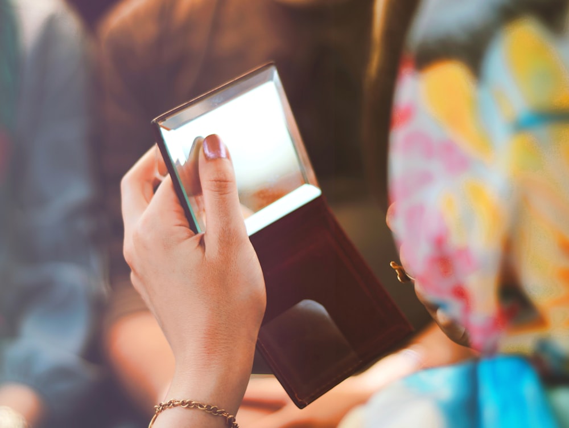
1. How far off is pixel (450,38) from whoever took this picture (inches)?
approximately 12.6 inches
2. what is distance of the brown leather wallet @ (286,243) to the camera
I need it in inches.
approximately 13.6 inches
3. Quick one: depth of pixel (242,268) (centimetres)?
approximately 32.4 centimetres
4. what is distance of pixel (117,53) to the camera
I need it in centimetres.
approximately 38.3 centimetres
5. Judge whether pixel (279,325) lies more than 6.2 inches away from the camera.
yes
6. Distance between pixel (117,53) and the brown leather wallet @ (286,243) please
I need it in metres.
approximately 0.152 metres
